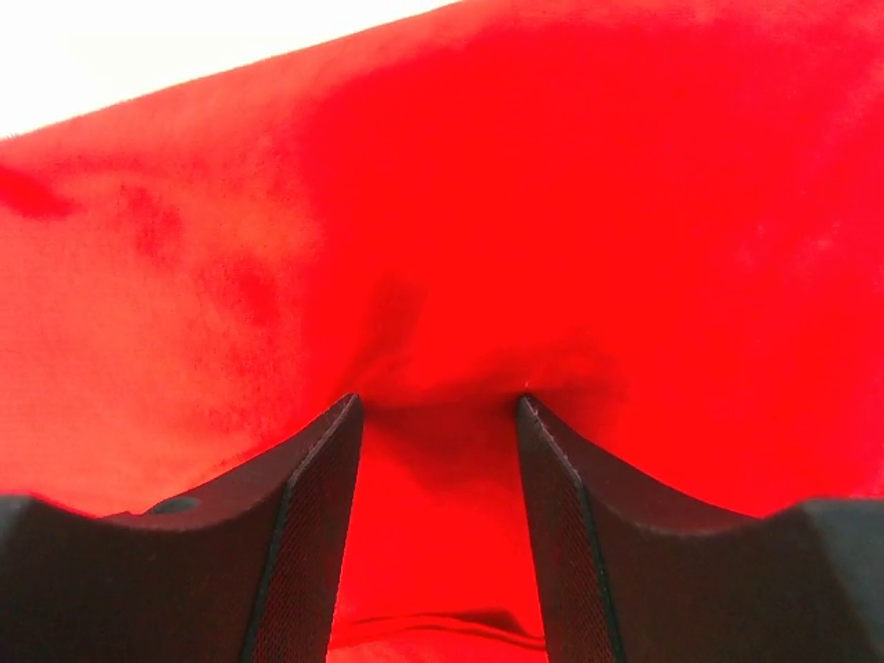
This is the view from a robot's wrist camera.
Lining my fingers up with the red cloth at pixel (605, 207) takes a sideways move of 0.039 metres to the right.
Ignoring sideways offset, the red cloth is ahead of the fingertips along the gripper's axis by 0.022 metres.
